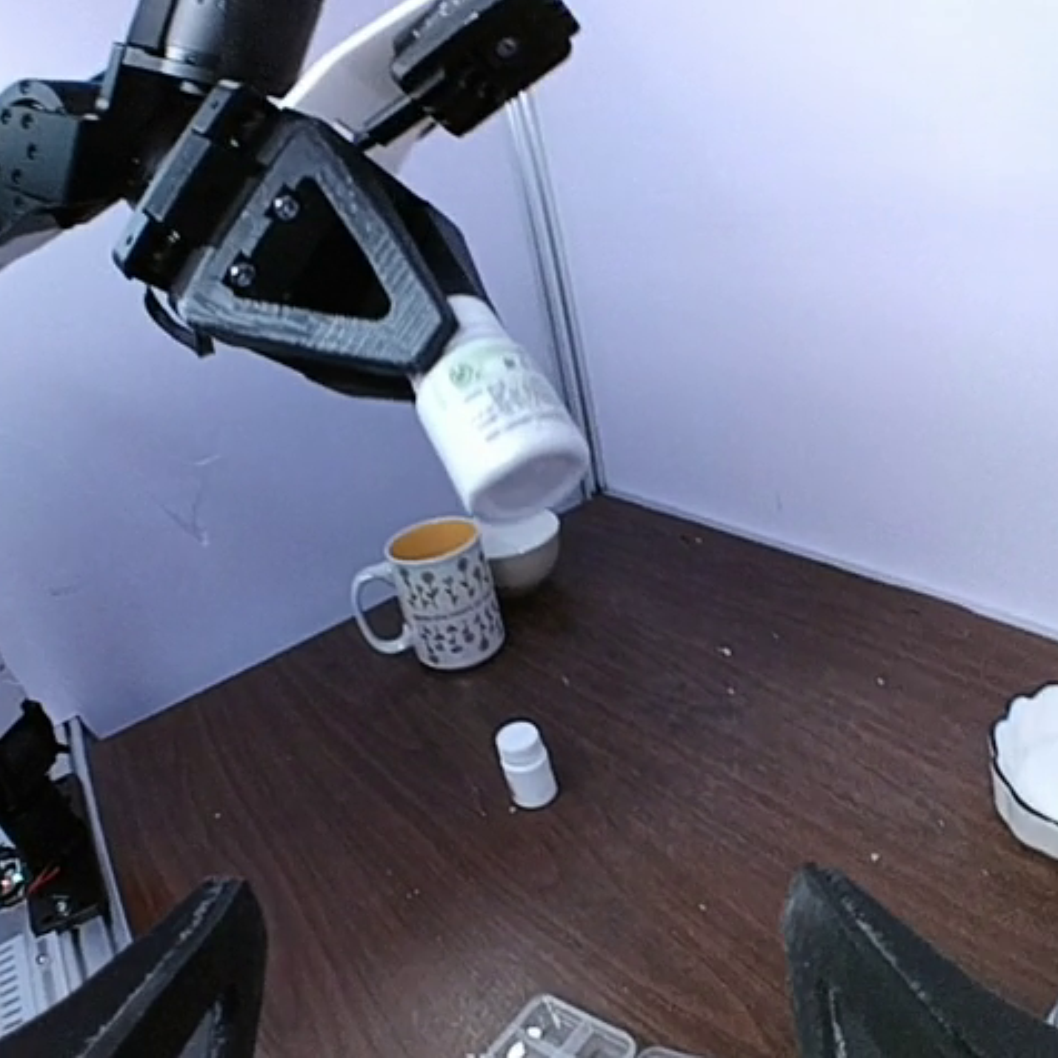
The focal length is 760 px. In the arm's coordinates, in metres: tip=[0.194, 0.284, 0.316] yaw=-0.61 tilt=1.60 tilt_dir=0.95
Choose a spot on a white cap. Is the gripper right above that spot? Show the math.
White cap: pixel (523, 752)
Going straight down, the gripper lands: below the image
Offset right in the image ~ -0.042 m
Offset up in the image ~ 0.332 m
Image right, in the arm's axes = (cos(yaw), sin(yaw)) = (cos(-0.61), sin(-0.61)) = (0.820, -0.573)
Image up, in the arm's axes = (-sin(yaw), cos(yaw)) = (0.573, 0.820)
Move = offset right * image right + offset up * image up = -0.042 * (0.820, -0.573) + 0.332 * (0.573, 0.820) = (0.156, 0.296) m
Goal = tip + move = (0.194, 0.284) + (0.156, 0.296) = (0.350, 0.580) m
Distance to move = sqrt(0.156**2 + 0.296**2) = 0.335 m
Lined up (within 0.02 m)? 0.335 >= 0.02, so no
